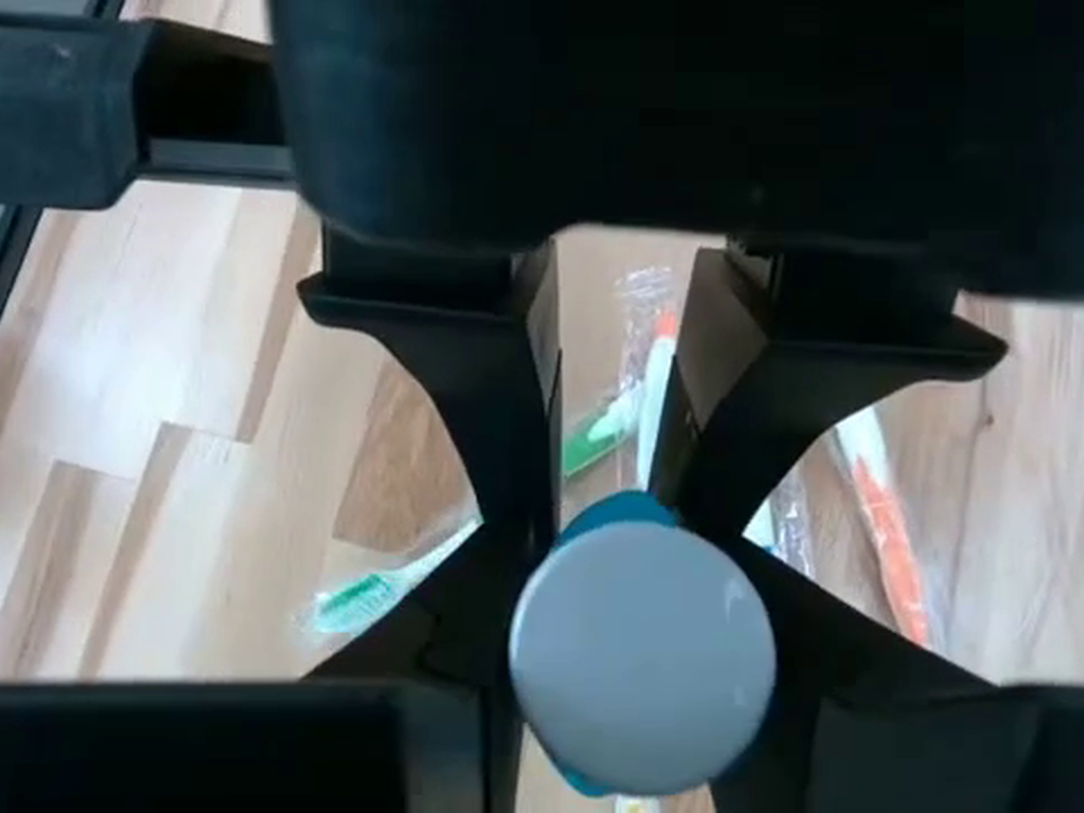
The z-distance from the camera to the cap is 6.5 cm.
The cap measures 2.3 cm across.
